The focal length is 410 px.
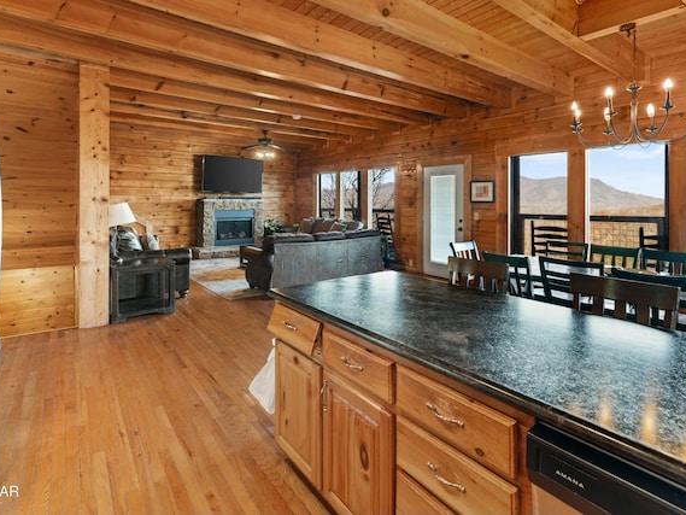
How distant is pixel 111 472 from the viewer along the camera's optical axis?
2.05m

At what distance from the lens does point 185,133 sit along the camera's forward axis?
30.7 ft

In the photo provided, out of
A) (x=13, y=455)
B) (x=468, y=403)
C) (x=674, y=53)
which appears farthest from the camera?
(x=674, y=53)

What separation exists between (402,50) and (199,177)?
6.71 meters

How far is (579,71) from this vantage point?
16.8ft

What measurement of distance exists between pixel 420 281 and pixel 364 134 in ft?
22.8

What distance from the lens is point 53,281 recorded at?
4.45 meters

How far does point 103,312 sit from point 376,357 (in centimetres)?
410

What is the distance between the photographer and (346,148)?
9445mm

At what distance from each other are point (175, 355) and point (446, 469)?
10.0 feet

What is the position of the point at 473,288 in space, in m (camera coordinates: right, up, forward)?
(0.72, -0.17, 2.24)

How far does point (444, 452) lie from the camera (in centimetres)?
115

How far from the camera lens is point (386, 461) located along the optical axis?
4.44ft

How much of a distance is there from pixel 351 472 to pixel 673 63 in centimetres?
544

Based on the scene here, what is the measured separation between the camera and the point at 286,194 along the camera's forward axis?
36.7 ft

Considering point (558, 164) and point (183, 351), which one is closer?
point (183, 351)

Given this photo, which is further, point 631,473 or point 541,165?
point 541,165

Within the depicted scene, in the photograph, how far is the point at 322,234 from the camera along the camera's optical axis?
631 centimetres

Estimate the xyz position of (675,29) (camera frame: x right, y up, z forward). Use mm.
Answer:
(3273, 2241, 3959)

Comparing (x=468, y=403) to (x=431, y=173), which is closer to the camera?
(x=468, y=403)

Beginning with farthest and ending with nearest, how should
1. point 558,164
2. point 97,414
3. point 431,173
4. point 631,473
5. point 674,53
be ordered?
point 431,173 → point 558,164 → point 674,53 → point 97,414 → point 631,473

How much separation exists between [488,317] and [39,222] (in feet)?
17.0

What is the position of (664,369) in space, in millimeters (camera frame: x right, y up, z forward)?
(865, -301, 1083)
